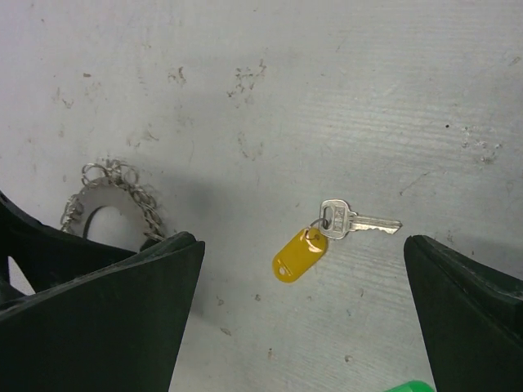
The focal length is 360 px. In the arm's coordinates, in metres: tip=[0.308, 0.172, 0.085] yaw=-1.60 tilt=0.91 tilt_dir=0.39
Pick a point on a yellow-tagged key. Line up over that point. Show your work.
Yellow-tagged key: pixel (305, 248)
Going straight down, the gripper lands at: (364, 217)
Error right in the picture ~ -0.040 m
Error up in the picture ~ -0.023 m
Picture right, in the arm's axes = (cos(yaw), sin(yaw)) = (cos(-1.60), sin(-1.60)) = (-0.029, -1.000)
Picture up, in the arm's axes = (-sin(yaw), cos(yaw)) = (1.000, -0.029)
Move = error right * picture right + error up * picture up = -0.040 * (-0.029, -1.000) + (-0.023) * (1.000, -0.029) = (-0.022, 0.041) m
Goal = tip + move = (0.308, 0.172) + (-0.022, 0.041) = (0.286, 0.213) m
Distance to move = sqrt((-0.022)**2 + 0.041**2) = 0.047 m
Lined up before moving (within 0.02 m)? 0.047 >= 0.02, so no
